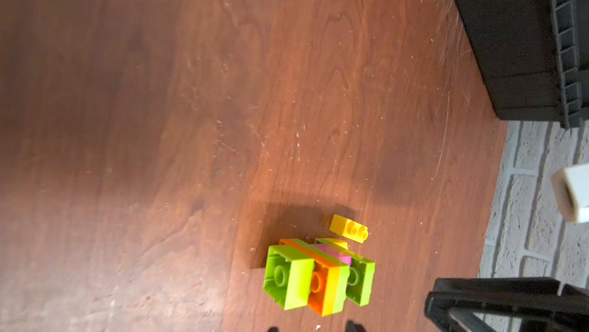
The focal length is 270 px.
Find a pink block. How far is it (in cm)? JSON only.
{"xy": [324, 247], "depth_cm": 21.2}
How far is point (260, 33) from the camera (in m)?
0.194
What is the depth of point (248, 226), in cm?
20.6
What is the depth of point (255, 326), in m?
0.220
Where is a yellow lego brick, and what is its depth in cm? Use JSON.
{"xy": [345, 228], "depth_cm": 24.6}
